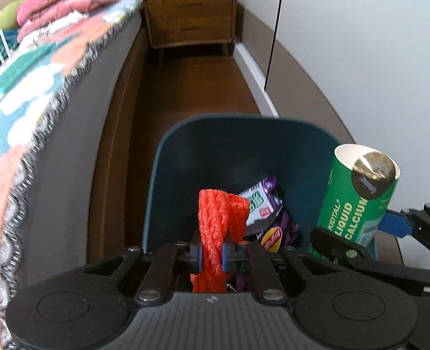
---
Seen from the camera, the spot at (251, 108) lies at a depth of 90.4 centimeters.
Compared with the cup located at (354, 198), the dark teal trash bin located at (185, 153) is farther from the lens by 15.1 centimeters.
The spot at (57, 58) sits 31.4 centimeters from the camera.
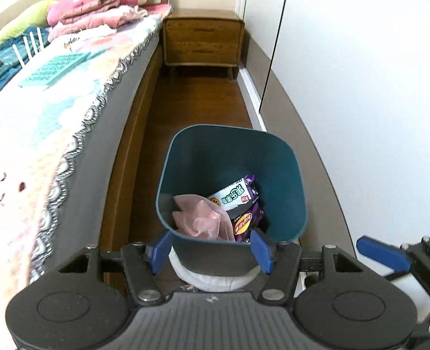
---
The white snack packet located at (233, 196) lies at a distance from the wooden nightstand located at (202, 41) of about 106.7 centimeters.
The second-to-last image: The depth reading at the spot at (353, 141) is 37.2 centimeters.
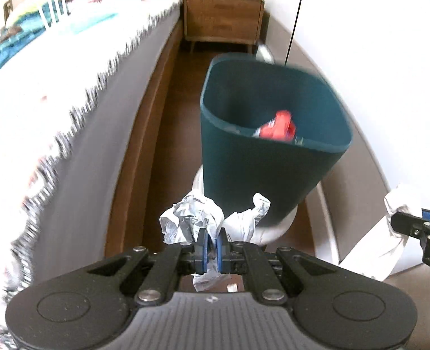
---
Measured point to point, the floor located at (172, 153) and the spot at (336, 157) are 61.0 centimeters apart.
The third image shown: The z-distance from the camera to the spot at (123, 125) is 38.5 centimeters.
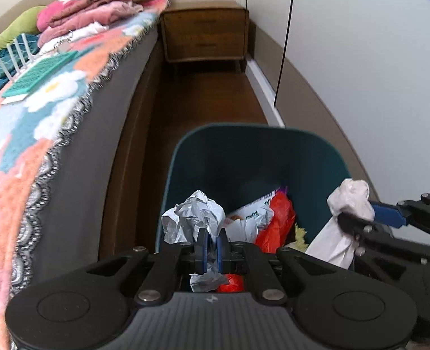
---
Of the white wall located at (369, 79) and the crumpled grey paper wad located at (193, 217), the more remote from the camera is the white wall.
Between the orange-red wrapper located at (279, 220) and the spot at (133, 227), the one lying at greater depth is the spot at (133, 227).
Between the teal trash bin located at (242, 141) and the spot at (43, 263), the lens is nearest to the spot at (43, 263).
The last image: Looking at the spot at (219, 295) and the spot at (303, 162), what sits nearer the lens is the spot at (219, 295).
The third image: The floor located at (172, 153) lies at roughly 75.7 centimeters from the camera.
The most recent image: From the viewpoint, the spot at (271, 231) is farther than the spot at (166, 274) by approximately 17.3 centimeters.
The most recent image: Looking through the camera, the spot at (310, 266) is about 7.7 centimeters away.
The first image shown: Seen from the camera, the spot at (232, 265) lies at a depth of 9.5 centimeters.
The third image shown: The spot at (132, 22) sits 41.4 centimeters from the camera.
